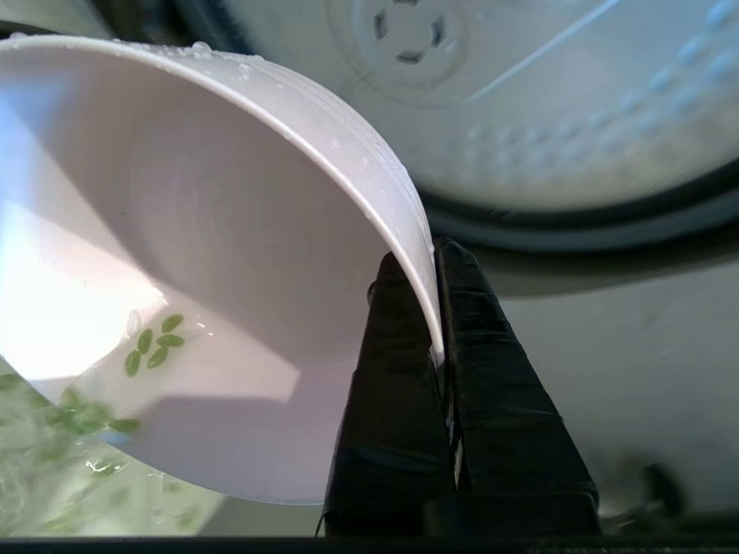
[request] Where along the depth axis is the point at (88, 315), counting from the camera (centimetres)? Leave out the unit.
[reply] 16.9
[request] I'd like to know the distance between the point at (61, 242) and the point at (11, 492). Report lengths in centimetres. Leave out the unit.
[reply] 11.4
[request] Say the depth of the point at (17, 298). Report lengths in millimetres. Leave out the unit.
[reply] 154
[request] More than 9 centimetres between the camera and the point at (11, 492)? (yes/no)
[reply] yes
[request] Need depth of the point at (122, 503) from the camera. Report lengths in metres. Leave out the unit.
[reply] 0.228
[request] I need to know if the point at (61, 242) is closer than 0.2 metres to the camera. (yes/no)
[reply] yes
